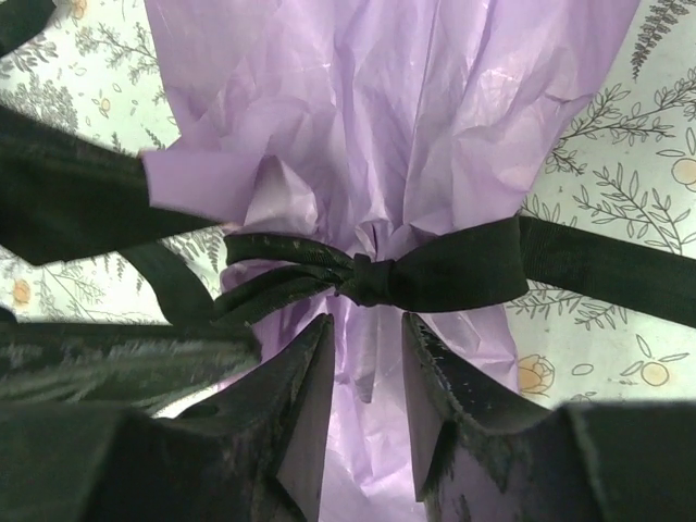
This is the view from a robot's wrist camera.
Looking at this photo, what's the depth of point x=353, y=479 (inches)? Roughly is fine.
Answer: I'd say 8in.
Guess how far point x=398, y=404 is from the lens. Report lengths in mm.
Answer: Looks like 179mm.
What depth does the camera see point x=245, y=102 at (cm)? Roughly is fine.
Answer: Maybe 20cm.
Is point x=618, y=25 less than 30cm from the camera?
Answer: yes
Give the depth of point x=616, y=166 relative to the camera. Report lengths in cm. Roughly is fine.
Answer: Estimated at 17cm.
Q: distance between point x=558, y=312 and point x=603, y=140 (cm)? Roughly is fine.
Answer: Looks like 7cm.
